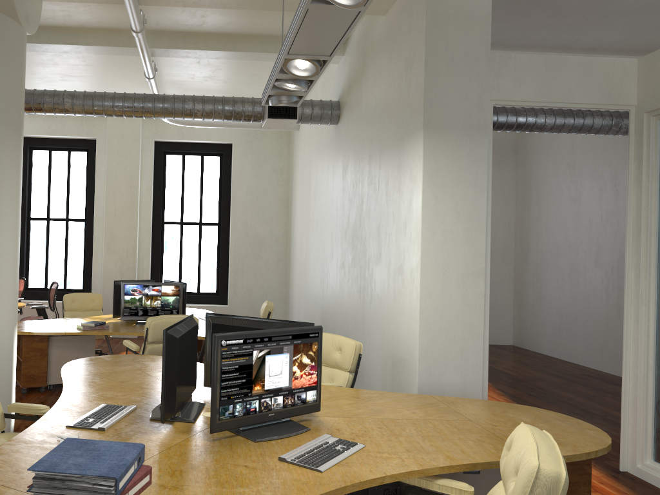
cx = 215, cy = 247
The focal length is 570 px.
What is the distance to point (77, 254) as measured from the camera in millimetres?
18006

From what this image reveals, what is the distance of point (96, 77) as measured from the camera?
908 cm

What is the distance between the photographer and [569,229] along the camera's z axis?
10.0 metres

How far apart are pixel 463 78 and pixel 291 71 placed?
1879 millimetres

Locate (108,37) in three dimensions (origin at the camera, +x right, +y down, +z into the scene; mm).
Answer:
(-1362, -2673, 7260)

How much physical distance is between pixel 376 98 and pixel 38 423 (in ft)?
15.1

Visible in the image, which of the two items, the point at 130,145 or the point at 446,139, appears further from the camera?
the point at 130,145

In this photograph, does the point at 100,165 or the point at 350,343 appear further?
the point at 100,165

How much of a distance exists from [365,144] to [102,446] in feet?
16.4

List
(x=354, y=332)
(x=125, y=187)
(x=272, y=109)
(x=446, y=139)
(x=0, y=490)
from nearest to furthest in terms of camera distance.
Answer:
(x=0, y=490)
(x=446, y=139)
(x=354, y=332)
(x=272, y=109)
(x=125, y=187)

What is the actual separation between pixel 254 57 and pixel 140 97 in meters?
1.58

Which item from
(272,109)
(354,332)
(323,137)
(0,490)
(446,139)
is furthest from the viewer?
(323,137)

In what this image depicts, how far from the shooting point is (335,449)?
2.82 meters

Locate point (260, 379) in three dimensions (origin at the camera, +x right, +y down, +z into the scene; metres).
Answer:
(0.24, 0.71, 3.08)

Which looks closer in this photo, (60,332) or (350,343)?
(350,343)

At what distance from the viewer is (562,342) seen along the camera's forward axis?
10.1 meters

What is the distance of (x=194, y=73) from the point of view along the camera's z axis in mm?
8740

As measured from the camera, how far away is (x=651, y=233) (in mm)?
4591

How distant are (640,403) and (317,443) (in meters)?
3.39

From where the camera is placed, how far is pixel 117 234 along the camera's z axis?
442 inches

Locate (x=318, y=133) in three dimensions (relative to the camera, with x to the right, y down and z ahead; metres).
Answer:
(1.58, -1.76, 8.80)

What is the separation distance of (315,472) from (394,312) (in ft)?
9.66

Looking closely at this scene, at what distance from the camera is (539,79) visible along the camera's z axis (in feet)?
15.4
